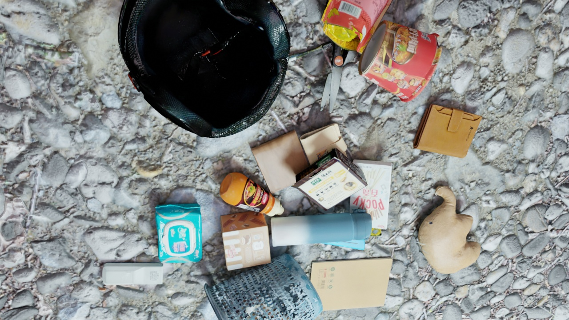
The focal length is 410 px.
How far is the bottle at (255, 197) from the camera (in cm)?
86.0
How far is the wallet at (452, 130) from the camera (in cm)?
90.9
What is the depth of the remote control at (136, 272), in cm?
88.5
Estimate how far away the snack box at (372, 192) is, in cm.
91.0
